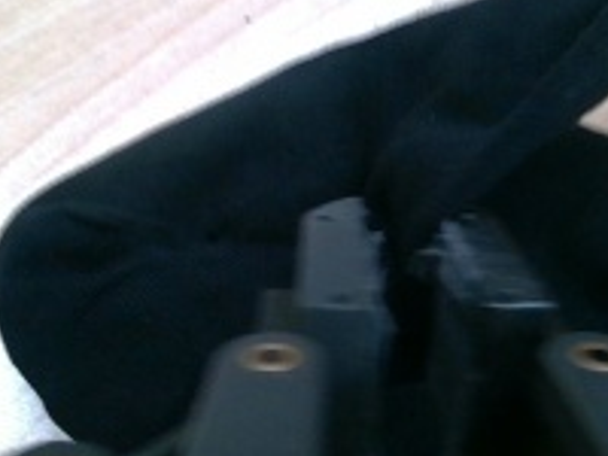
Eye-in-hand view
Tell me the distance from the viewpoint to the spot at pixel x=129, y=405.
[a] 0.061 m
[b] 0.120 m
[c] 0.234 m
b
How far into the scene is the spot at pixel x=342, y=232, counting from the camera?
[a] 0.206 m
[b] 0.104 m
b
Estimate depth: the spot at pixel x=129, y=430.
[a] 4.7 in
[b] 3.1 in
a
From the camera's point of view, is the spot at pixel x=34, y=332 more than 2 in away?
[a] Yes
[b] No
a
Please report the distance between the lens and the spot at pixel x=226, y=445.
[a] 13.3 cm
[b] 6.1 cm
b
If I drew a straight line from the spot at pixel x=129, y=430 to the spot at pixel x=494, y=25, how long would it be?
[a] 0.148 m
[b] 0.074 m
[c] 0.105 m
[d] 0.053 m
c
